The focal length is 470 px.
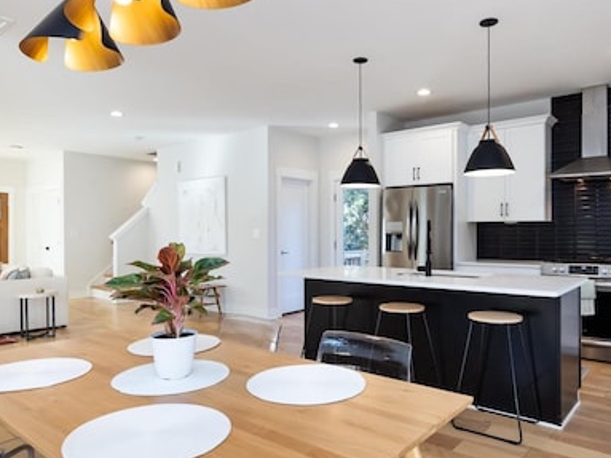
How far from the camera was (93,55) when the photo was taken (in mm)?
1627

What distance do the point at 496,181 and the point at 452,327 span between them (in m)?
2.41

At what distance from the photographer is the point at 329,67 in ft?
13.5

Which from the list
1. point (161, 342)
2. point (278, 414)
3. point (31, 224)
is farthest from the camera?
point (31, 224)

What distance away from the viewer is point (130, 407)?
1328 mm

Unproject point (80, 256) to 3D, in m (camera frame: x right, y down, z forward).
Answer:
(-4.13, 0.50, 8.77)

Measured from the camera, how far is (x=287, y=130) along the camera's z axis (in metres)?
6.71

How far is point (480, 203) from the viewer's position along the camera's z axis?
16.8 feet

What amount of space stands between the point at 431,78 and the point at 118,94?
322cm

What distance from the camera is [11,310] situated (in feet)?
18.5

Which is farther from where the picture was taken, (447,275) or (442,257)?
(442,257)

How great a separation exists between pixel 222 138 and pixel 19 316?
356cm

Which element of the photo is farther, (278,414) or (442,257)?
(442,257)

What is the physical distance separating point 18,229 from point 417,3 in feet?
31.2

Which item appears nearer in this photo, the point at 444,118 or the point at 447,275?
the point at 447,275

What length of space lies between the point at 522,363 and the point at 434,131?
297 centimetres

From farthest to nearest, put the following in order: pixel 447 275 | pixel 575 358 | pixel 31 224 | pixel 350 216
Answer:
pixel 31 224 > pixel 350 216 > pixel 447 275 > pixel 575 358

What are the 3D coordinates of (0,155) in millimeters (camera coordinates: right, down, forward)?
(-5718, -1380, 9039)

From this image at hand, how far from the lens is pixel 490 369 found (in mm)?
3044

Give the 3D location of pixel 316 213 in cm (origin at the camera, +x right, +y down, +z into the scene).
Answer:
(19, -25, 734)

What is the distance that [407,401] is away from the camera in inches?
53.6

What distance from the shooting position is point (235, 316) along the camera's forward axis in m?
6.78

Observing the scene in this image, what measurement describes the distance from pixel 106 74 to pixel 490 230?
4421 millimetres
